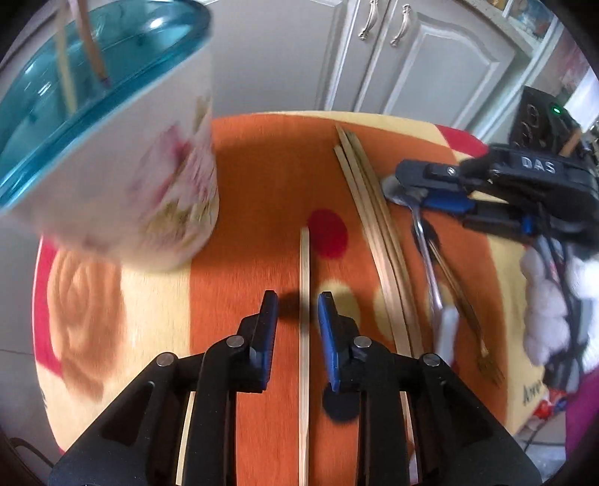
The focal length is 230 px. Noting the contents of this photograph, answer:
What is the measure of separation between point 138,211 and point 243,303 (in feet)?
0.268

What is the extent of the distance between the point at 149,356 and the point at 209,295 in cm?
5.8

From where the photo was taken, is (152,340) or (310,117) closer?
(152,340)

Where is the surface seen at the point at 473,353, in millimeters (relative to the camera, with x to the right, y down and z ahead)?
(139, 86, 126)

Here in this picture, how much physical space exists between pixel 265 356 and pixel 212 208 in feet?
0.292

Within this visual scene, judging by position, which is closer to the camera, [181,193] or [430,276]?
[181,193]

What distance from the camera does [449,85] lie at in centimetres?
38.5

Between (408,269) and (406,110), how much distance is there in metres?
0.536

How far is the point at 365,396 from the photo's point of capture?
0.177 ft

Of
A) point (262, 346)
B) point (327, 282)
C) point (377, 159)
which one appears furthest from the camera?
point (377, 159)

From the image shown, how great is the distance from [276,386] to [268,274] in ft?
0.220

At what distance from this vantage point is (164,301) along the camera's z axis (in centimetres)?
12.2

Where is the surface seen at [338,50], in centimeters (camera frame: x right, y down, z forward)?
(7.9, -36.4, 31.3)

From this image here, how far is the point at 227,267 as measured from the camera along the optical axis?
13.5cm

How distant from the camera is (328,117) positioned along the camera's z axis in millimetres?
198

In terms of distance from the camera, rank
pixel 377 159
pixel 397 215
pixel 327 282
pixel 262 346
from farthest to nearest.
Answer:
pixel 377 159 → pixel 397 215 → pixel 327 282 → pixel 262 346

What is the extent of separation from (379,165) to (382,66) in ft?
1.199

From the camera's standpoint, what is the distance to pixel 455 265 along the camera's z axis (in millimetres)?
152

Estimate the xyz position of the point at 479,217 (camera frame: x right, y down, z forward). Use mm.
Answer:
(150, -23, 144)

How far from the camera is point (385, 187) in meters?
0.168

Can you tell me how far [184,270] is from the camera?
5.16 inches

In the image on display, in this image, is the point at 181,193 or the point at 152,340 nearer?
the point at 181,193

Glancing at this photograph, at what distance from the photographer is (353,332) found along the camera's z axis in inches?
3.47
